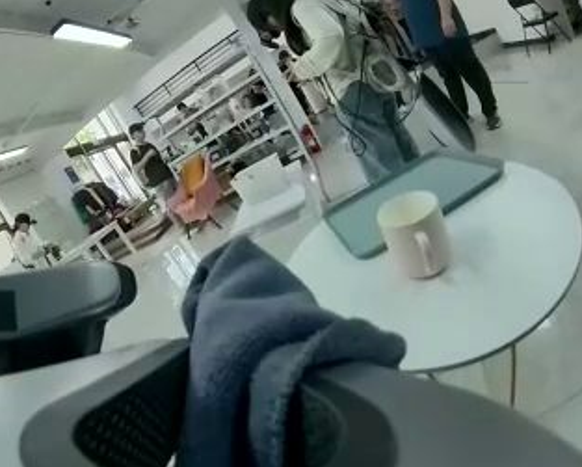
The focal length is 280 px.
the mug seen at column 413, row 233 depth estimate: 34.7cm
the surface at column 264, row 434 vs the surface at column 302, row 173 farther: the surface at column 302, row 173
distance the mug seen at column 413, row 233 to the surface at column 144, row 97: 463.5cm
the surface at column 144, row 97 depth from viewpoint: 368.4cm
deeper of the surface at column 119, row 395 and the surface at column 66, row 166: the surface at column 66, row 166
